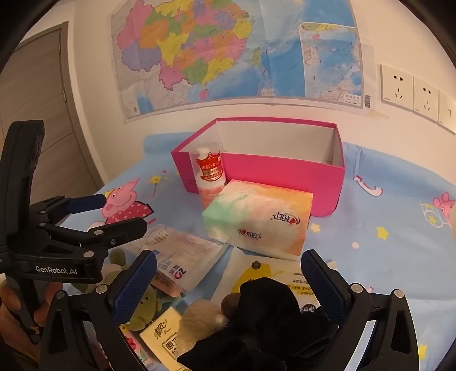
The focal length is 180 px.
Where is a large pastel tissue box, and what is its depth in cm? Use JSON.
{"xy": [257, 218], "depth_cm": 18.7}
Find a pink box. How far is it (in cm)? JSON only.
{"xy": [293, 153], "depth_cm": 36.1}
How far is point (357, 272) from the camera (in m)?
0.155
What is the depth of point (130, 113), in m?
0.619
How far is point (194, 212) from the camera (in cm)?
28.9
